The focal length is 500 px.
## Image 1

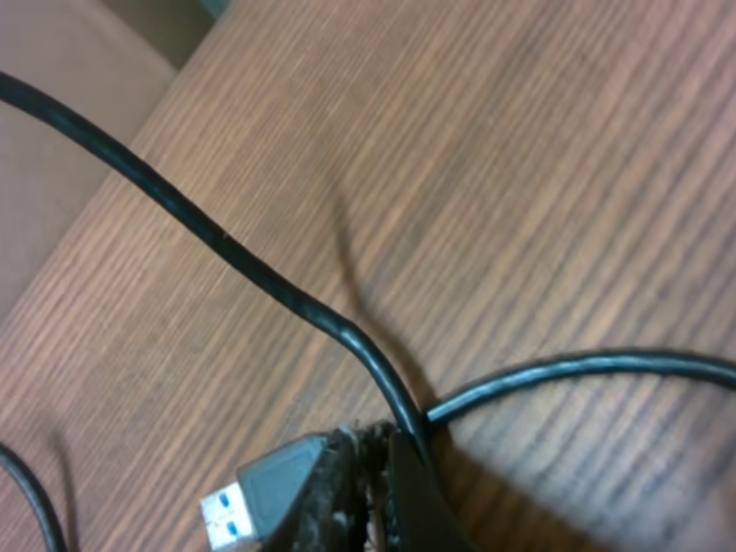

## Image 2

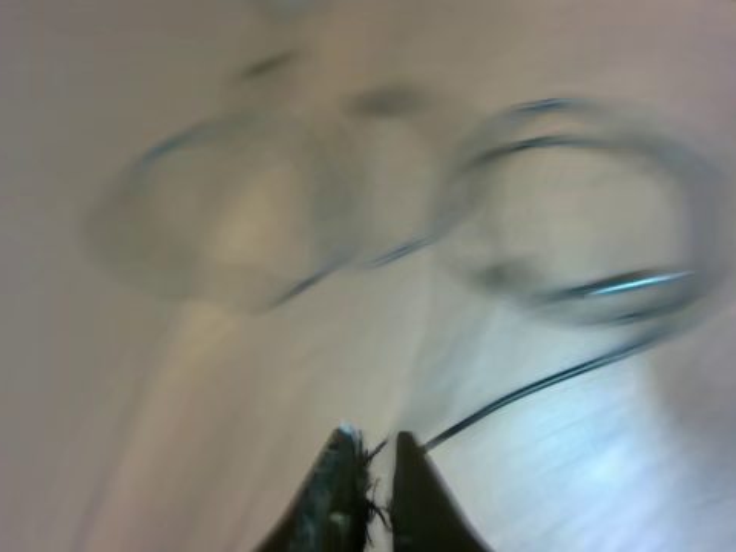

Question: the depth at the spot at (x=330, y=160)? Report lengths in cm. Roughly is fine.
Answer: Roughly 42cm.

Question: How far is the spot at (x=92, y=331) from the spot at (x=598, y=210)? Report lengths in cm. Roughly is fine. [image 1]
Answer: That's roughly 16cm.

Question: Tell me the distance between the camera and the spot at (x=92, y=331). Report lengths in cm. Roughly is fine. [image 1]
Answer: The depth is 17cm.

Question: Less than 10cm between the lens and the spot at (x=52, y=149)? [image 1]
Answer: No

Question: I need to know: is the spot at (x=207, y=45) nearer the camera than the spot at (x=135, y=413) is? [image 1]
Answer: No

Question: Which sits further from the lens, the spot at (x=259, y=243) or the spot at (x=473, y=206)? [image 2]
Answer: The spot at (x=259, y=243), by depth.

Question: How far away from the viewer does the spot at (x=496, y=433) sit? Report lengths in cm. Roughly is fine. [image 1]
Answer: 9cm or so.

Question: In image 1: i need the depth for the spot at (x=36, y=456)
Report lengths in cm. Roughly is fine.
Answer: 16cm.

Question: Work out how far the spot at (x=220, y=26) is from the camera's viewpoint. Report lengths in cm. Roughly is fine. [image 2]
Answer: It's 41cm away.

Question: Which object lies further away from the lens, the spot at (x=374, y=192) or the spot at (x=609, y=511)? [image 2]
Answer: Probably the spot at (x=374, y=192).

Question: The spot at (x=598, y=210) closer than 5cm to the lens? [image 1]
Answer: No

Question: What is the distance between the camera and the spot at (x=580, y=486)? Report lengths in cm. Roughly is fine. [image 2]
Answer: The camera is 29cm from the spot at (x=580, y=486).

